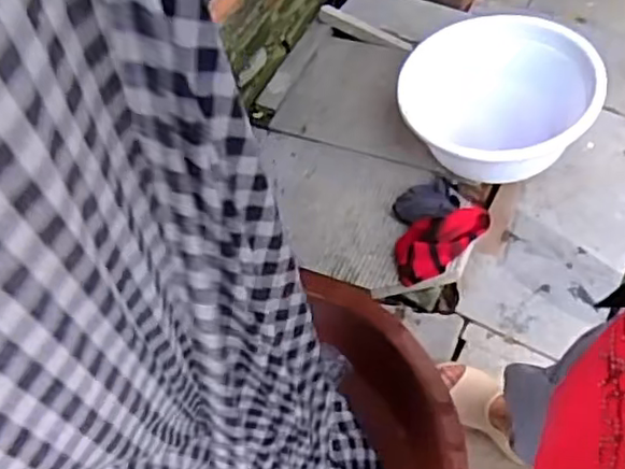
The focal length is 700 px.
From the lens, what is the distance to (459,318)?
1.384 m

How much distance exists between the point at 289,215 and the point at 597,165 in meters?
0.667

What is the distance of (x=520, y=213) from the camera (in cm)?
148.2

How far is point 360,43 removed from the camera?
5.469ft

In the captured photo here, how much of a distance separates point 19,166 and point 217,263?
0.219 meters

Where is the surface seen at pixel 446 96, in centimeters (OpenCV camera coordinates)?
(26.2, -26.9, 137.0)

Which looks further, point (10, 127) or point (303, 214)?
point (303, 214)

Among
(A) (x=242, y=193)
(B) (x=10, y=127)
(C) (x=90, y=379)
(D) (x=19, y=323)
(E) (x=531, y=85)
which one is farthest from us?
(E) (x=531, y=85)

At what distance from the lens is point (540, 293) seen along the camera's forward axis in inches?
54.78

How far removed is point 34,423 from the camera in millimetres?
449

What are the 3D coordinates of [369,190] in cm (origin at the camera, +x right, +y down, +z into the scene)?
(11.9, -9.1, 146.2)

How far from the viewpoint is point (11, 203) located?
37.2cm

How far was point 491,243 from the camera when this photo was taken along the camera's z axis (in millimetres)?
1440

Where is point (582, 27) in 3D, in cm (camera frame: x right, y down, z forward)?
(63.4, -48.6, 165.2)

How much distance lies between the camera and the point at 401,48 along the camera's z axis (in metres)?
1.660

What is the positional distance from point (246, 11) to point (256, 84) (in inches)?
8.02

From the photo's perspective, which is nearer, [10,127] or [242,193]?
[10,127]

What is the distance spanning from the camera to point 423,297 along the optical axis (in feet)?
4.565

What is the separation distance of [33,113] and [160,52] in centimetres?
7.8

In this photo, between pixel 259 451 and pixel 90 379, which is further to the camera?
pixel 259 451

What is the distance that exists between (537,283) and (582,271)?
97mm

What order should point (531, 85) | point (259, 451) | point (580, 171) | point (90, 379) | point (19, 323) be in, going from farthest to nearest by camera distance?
point (580, 171) > point (531, 85) > point (259, 451) > point (90, 379) > point (19, 323)

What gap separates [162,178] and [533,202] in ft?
3.870
